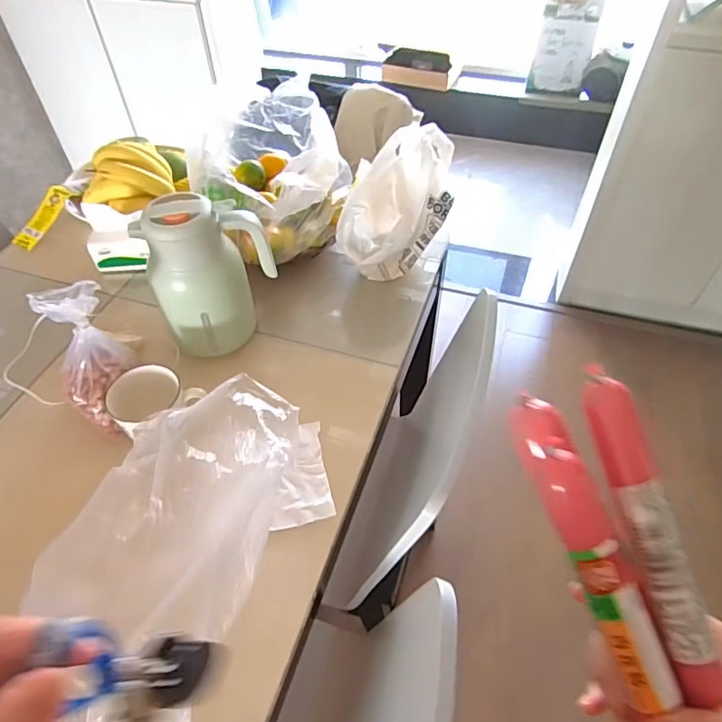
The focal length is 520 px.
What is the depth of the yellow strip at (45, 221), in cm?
102.0
